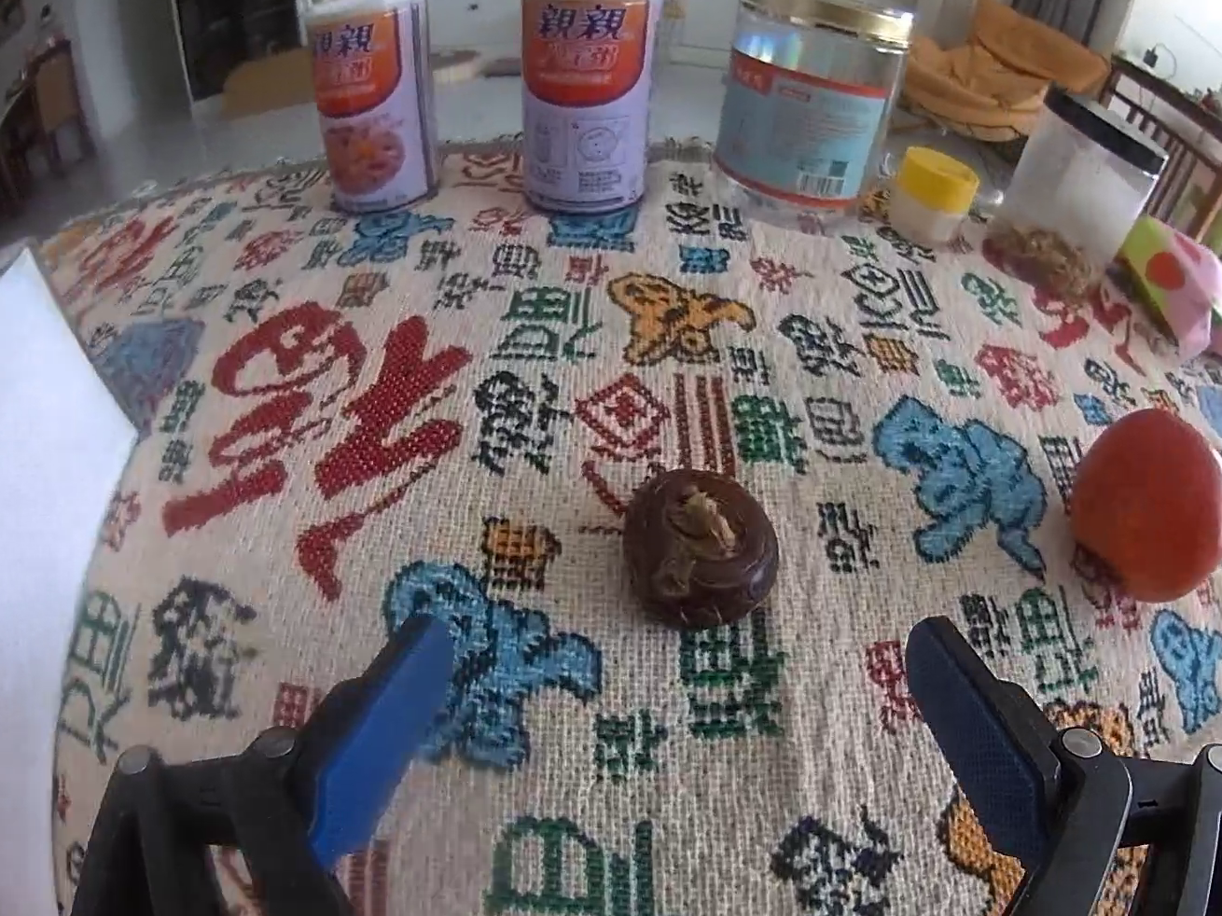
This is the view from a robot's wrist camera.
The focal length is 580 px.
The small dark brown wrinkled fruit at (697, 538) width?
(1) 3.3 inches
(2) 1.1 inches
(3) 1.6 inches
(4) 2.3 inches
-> 3
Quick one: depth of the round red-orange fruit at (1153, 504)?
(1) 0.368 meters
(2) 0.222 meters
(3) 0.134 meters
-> 3
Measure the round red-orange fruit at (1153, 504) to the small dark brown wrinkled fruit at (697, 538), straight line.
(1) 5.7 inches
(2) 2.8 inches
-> 1
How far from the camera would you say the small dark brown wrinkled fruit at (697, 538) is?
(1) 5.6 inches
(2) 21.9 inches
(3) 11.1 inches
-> 1
